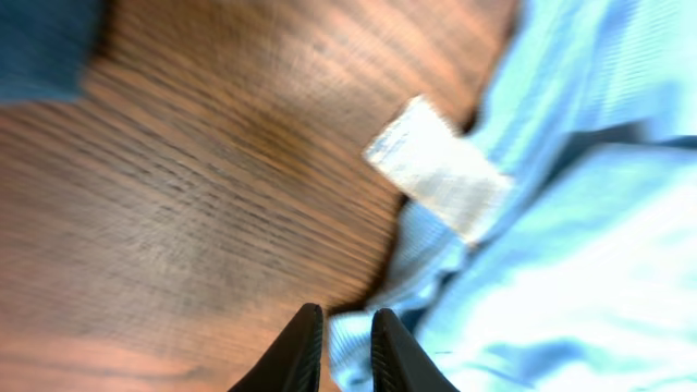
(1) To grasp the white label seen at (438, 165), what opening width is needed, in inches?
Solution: Close to 1.1 inches.
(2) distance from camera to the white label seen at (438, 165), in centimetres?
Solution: The white label seen at (438, 165) sits about 12.4 centimetres away.
